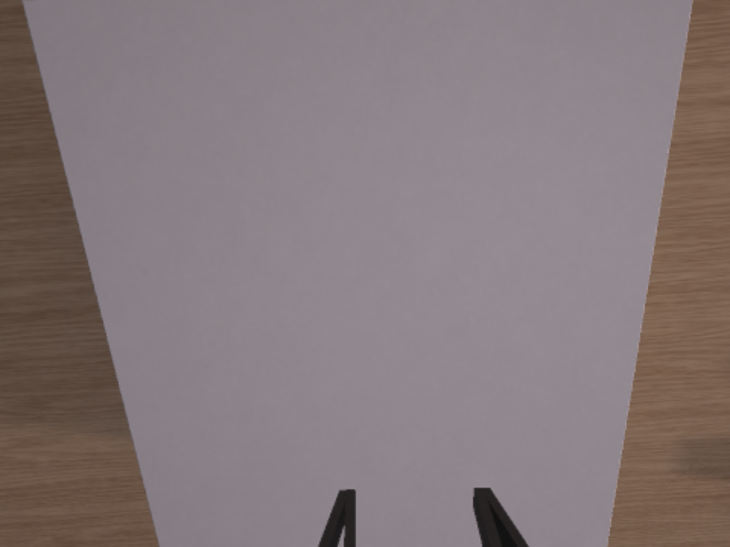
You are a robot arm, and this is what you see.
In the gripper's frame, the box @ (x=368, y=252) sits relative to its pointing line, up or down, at 2.3 centimetres up.
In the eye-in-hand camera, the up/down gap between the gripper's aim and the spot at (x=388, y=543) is 12.8 centimetres down.
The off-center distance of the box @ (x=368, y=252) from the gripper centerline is 0.9 centimetres left.
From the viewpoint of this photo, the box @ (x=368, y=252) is 20.2 centimetres away.
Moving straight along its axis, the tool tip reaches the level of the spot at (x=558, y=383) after 10.0 centimetres.
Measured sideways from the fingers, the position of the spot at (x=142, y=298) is 9.9 centimetres left.
